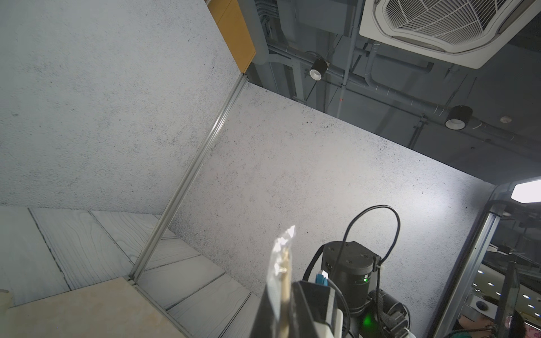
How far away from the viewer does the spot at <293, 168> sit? 30 in
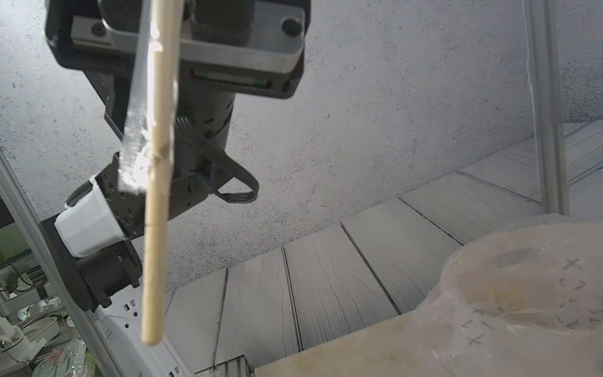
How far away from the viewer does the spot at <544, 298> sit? 16 in
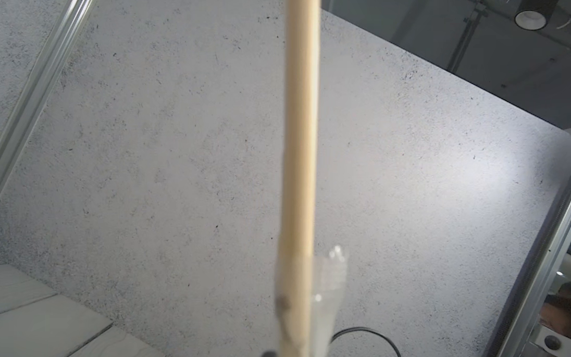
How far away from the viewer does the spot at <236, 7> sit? 28 in
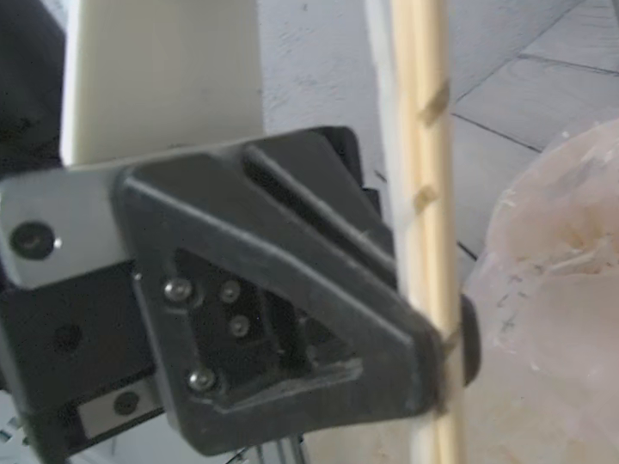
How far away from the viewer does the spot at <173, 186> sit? 5 in
